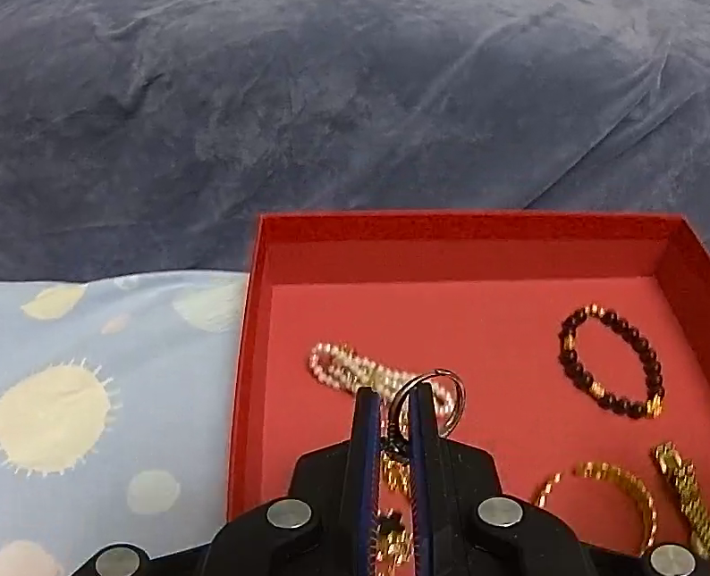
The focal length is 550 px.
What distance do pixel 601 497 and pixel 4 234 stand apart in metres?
0.841

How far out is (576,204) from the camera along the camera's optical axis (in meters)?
0.709

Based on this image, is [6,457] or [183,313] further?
[183,313]

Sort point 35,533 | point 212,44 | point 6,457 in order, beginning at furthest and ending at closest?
point 212,44 → point 6,457 → point 35,533

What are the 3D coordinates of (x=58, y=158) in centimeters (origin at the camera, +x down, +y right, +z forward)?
(-17.3, -41.1, 67.1)

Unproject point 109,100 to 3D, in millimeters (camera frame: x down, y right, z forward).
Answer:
(-235, -318, 631)

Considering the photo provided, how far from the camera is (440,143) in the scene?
0.667 m

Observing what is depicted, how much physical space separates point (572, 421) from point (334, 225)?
0.151 m

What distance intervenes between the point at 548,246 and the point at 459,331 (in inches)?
2.73

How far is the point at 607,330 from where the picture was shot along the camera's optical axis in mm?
282

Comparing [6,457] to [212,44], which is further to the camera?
[212,44]

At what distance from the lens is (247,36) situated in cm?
61.1

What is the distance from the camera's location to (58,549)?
191 millimetres

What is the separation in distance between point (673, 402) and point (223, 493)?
224 millimetres

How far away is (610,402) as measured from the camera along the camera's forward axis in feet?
0.810

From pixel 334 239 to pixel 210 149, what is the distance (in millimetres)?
452

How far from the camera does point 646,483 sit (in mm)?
220

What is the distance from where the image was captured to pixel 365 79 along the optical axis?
0.632m

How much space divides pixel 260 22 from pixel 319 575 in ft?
2.174

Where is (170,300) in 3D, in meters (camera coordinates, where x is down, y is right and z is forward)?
(0.007, -0.100, 0.288)

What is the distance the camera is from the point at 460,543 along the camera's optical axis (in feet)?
0.239

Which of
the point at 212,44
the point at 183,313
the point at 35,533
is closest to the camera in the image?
the point at 35,533

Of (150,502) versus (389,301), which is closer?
(150,502)
